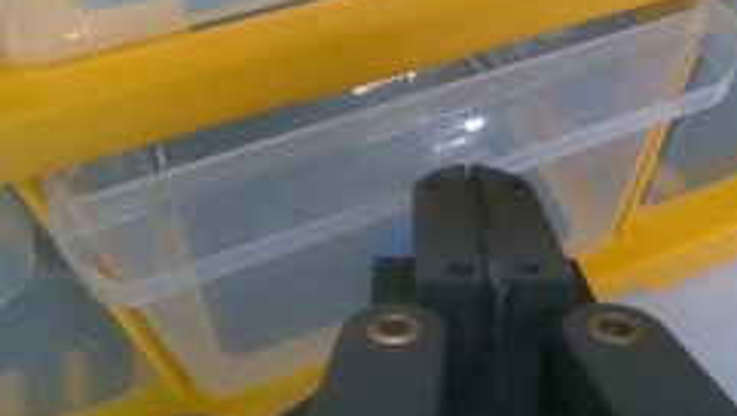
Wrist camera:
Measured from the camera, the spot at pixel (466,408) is eighty-two millimetres away.
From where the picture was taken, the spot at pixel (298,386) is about one hundred sixty-four millimetres away.
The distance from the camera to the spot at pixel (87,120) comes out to ninety-two millimetres.
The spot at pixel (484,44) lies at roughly one hundred five millimetres from the camera.
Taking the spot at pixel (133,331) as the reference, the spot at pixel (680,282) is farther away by sixty-eight millimetres.
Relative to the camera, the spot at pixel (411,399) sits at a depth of sixty-three millimetres.
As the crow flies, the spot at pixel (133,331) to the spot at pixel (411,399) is eighty-four millimetres.
